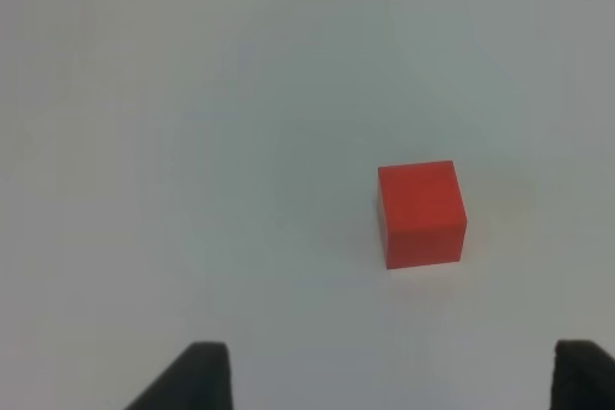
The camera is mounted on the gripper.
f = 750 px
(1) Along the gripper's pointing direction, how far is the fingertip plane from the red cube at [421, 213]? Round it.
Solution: 22cm
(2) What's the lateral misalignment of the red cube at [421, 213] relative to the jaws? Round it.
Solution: 2cm to the right
